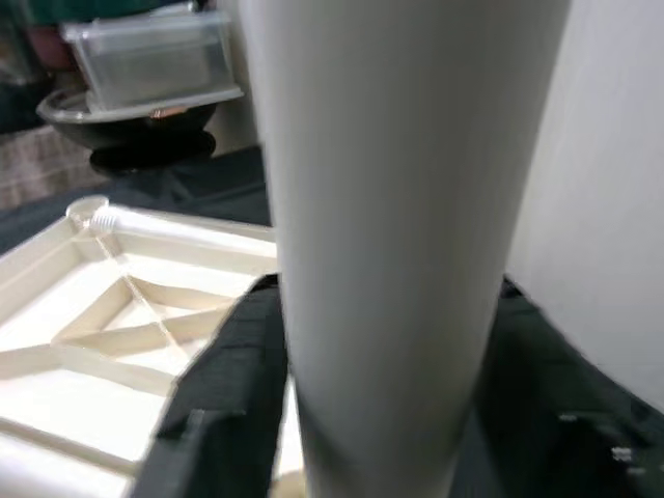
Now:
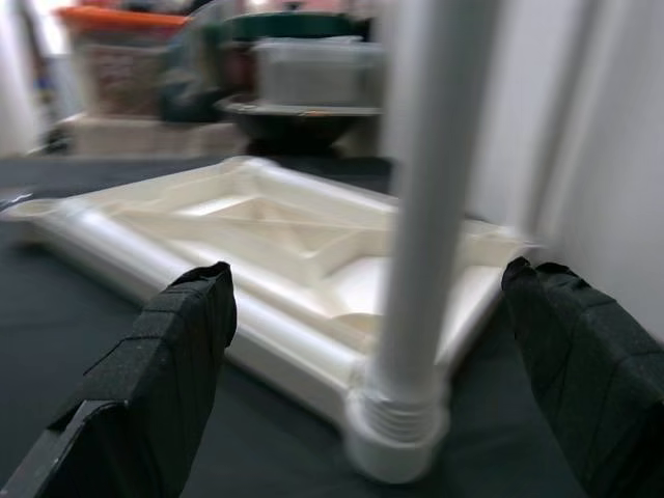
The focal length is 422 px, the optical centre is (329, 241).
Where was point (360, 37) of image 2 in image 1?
[195, 5]
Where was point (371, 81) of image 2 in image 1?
[225, 56]
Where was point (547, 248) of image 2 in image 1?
hidden
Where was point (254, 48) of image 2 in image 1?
[61, 35]
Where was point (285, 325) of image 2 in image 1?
out of view
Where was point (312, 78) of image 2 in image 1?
[151, 66]
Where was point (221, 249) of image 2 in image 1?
[92, 383]
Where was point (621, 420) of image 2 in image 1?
on the gripper
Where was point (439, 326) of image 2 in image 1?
out of view
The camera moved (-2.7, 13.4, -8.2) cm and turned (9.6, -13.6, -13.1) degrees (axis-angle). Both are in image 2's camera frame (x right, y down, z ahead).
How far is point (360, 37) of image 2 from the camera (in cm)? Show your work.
In image 1: (195, 5)
Lens distortion: small
Corrected for the turn = (195, 5) rotated by (-9.6, 13.6, 13.1) degrees = (347, 85)
Disparity in y = 85 − 37 = 48 px
Pixels from centre = 85 − 241 = -156 px
Depth = (focal length × move down − pixels from centre × move ahead) ÷ disparity = (422 × 13.4 − (-156) × (-8.2)) ÷ 48 = (5654.8 − 1279.2) ÷ 48 = 4375.6 ÷ 48 = 91.2 cm
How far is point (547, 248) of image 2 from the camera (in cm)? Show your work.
In image 1: hidden, so can't triangulate
Depth ≈ 49.8 cm
